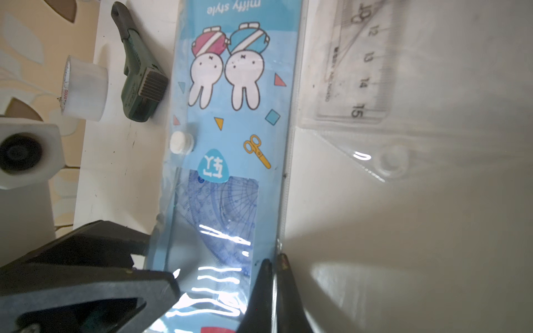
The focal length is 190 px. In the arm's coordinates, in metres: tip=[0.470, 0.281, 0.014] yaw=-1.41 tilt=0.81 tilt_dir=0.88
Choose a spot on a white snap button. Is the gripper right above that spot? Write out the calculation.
White snap button: pixel (181, 142)
Going straight down, the gripper lands at: (277, 266)
Gap right in the picture ≈ -0.058 m
Gap up in the picture ≈ 0.066 m
Picture right, in the arm's axes = (cos(yaw), sin(yaw)) = (cos(-1.41), sin(-1.41)) = (0.160, -0.987)
Picture up, in the arm's axes = (-sin(yaw), cos(yaw)) = (0.987, 0.160)
Move = gap right × picture right + gap up × picture up = -0.058 × (0.160, -0.987) + 0.066 × (0.987, 0.160) = (0.056, 0.068) m
Target = tip + move = (0.470, 0.281) + (0.056, 0.068) = (0.526, 0.349) m
Distance to move = √(0.056² + 0.068²) = 0.088 m
Lined up (within 0.02 m)? 0.088 ≥ 0.02, so no
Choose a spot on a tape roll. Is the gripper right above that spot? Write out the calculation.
Tape roll: pixel (83, 90)
Going straight down, the gripper lands at: (277, 266)
Gap right in the picture ≈ -0.351 m
Gap up in the picture ≈ 0.180 m
Picture right, in the arm's axes = (cos(yaw), sin(yaw)) = (cos(-1.41), sin(-1.41)) = (0.160, -0.987)
Picture up, in the arm's axes = (-sin(yaw), cos(yaw)) = (0.987, 0.160)
Move = gap right × picture right + gap up × picture up = -0.351 × (0.160, -0.987) + 0.180 × (0.987, 0.160) = (0.121, 0.375) m
Target = tip + move = (0.470, 0.281) + (0.121, 0.375) = (0.591, 0.656) m
Distance to move = √(0.121² + 0.375²) = 0.394 m
Lined up (within 0.02 m)? 0.394 ≥ 0.02, so no
